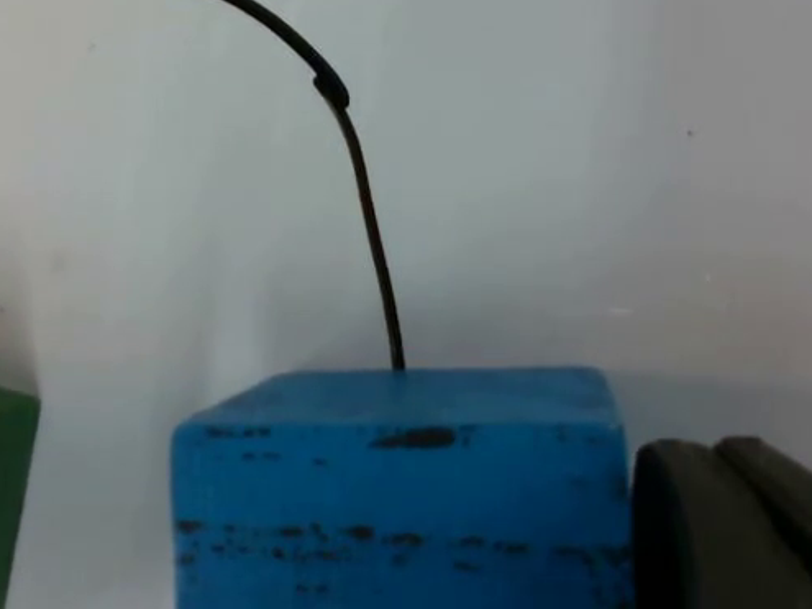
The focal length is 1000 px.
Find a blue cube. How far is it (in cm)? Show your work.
Pixel: (466, 489)
Edge pixels: (173, 488), (627, 488)
Span in the image = 627 - 173 = 454 px
Real span ≈ 4.9 cm
Distance from the camera = focal length * real span / span in the image = 1000 * 4.9 / 454 = 10.8 cm
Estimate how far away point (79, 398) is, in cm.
17.4
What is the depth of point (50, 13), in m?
0.180
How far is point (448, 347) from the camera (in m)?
0.159
